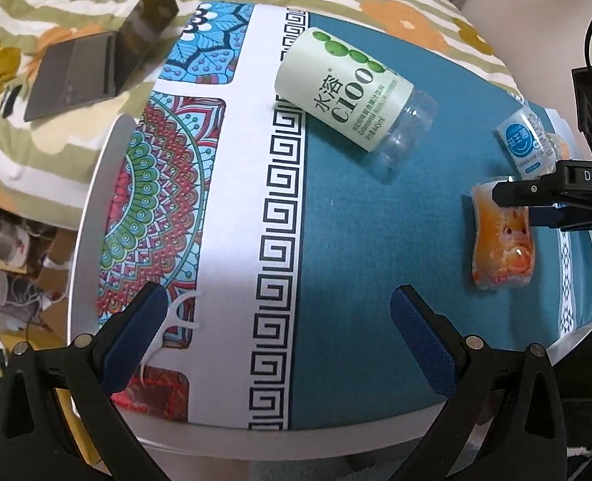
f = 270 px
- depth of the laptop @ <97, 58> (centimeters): 35.0
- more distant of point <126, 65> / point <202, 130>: point <126, 65>
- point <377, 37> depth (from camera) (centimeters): 23.5
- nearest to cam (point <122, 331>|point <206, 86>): point <122, 331>
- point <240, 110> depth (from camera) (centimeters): 18.1
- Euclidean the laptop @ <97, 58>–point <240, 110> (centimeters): 51.4
